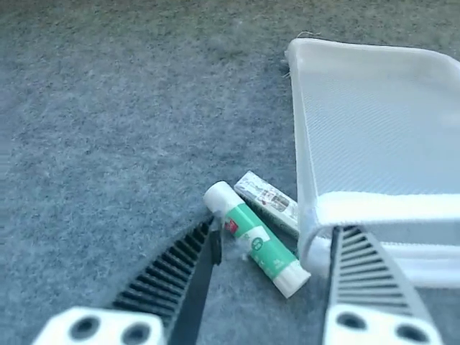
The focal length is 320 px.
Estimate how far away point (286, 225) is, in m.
0.222
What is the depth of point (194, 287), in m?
0.100
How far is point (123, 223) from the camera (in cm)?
23.7
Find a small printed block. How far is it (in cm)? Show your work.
Position in the image: (267, 202)
Edge pixels: (263, 215), (280, 191)
Size in the image = sqrt((280 - 263)**2 + (215 - 191)**2) = 29 px
True size ~ 2.1 cm
Depth = focal length * true size / size in the image = 320 * 2.1 / 29 = 23.2 cm
